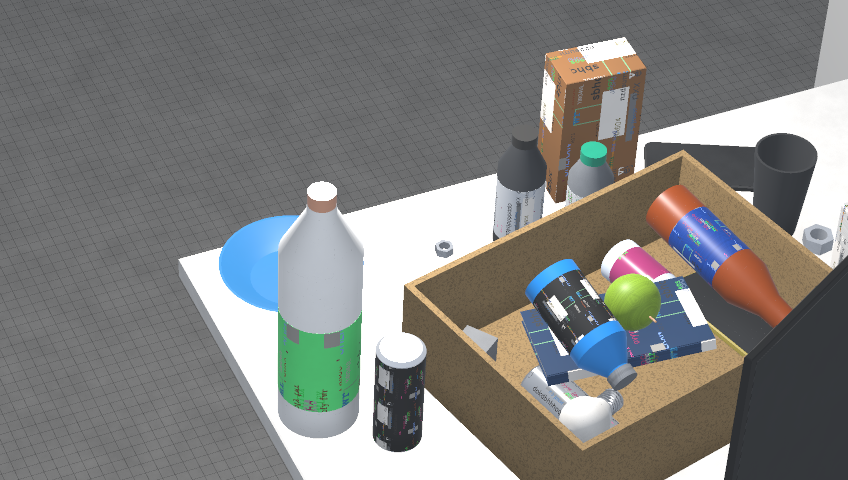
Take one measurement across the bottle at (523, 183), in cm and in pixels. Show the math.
Actual size ≈ 5.3 cm
Edges: (497, 181), (544, 185)
Size in the image = √((544 - 497)² + (185 - 181)²) = 47 px
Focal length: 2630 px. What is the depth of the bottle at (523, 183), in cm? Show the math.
Depth = focal length × actual size / size in the image = 2630 × 5.3 / 47 = 296.6 cm
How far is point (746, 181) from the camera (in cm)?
315.2
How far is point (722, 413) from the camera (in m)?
2.790
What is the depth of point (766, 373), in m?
2.309
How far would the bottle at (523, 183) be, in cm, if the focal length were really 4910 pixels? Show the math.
Depth = focal length × actual size / size in the image = 4910 × 5.3 / 47 = 553.7 cm
